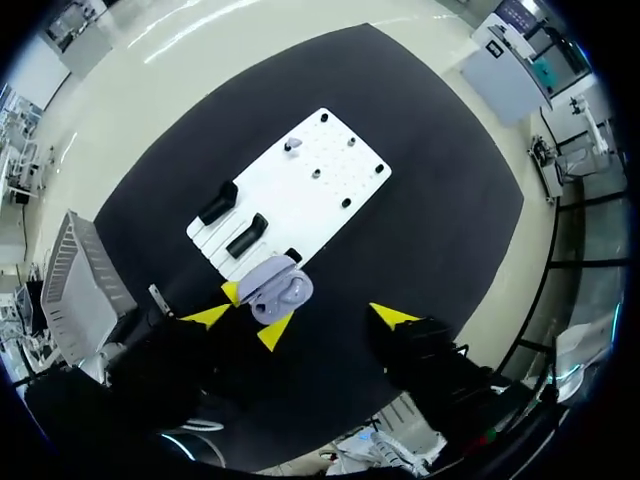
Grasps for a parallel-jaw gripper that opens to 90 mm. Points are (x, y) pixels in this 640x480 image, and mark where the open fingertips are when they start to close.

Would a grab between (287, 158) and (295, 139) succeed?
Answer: Yes

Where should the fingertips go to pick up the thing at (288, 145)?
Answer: [[280, 154], [304, 143]]

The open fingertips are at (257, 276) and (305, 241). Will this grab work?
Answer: No

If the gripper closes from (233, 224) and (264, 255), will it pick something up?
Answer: Yes

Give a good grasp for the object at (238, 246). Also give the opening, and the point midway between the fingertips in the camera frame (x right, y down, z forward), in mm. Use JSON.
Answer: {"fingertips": [[240, 226], [260, 249]], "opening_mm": 42, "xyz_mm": [-78, 6, 281]}

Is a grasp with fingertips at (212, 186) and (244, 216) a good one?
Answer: Yes

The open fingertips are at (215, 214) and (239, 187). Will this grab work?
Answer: No

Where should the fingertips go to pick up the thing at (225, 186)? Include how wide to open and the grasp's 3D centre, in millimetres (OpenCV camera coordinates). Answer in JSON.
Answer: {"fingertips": [[212, 196], [233, 218]], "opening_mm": 47, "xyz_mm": [-119, -37, 278]}

